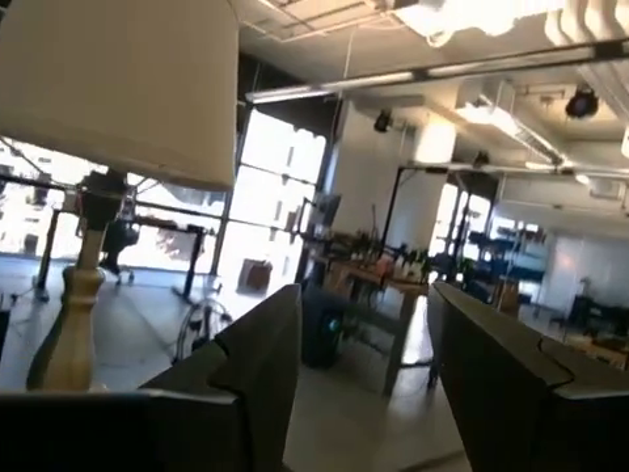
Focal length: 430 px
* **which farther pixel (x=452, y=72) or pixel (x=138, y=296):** pixel (x=138, y=296)
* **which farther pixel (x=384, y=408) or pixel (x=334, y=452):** pixel (x=384, y=408)
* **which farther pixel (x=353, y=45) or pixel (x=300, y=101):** pixel (x=300, y=101)
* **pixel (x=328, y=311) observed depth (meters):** 3.37
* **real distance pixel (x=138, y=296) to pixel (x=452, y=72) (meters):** 3.36
